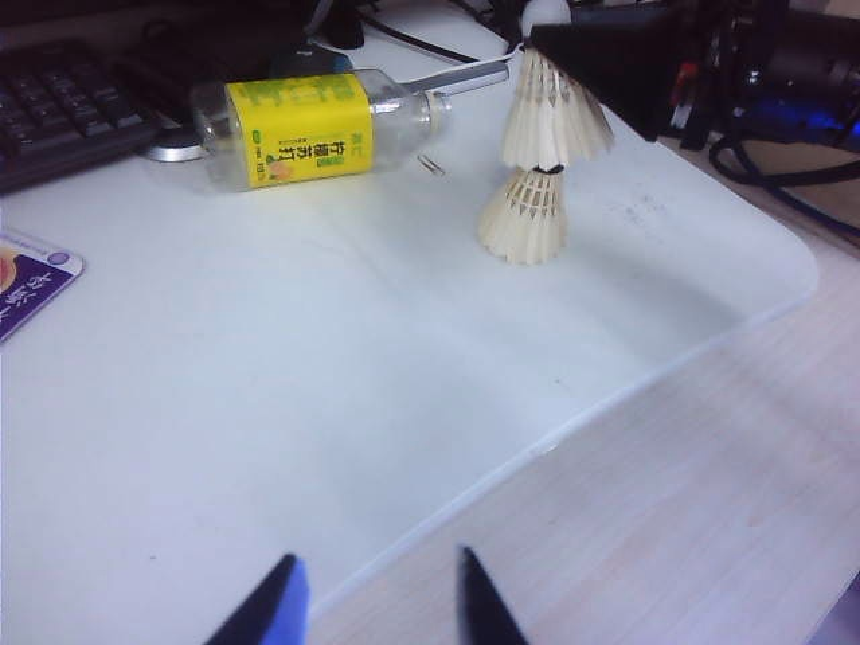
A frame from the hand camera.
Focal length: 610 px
Needed: the hand-frame displacement taking the fingertips to the black keyboard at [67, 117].
(A) right: 230 millimeters / up: 6 millimeters / forward: 335 millimeters
(B) left: 230 millimeters / up: 6 millimeters / forward: 335 millimeters
Answer:
B
Estimate the camera's range to the shuttlecock at [524, 221].
(A) 735 millimeters
(B) 1417 millimeters
(C) 381 millimeters
(D) 2732 millimeters
Answer:
C
Does aligning the hand with the shuttlecock at [524, 221] involve moving right?
(A) Yes
(B) No
Answer:
A
how far left or right do the fingers have to go to be in line with the purple card
(A) left: 214 millimeters
(B) right: 214 millimeters
Answer:
A
